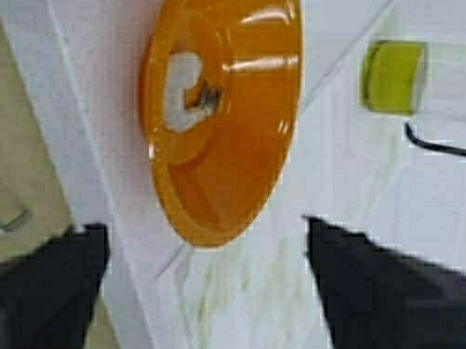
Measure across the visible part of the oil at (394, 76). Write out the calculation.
Actual span ~ 6.2 cm
Endpoints: (362, 73), (416, 79)
Span in pixels = sqrt((416 - 362)**2 + (79 - 73)**2) = 54 px
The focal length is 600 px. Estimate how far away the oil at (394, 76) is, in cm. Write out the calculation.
Distance = focal length * actual span / span in pixels = 600 * 6.2 / 54 = 68.9 cm
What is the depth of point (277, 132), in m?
0.41
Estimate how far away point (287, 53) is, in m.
0.39
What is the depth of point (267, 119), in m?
0.41
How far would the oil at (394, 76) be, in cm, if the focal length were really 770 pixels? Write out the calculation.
Distance = focal length * actual span / span in pixels = 770 * 6.2 / 54 = 88.4 cm
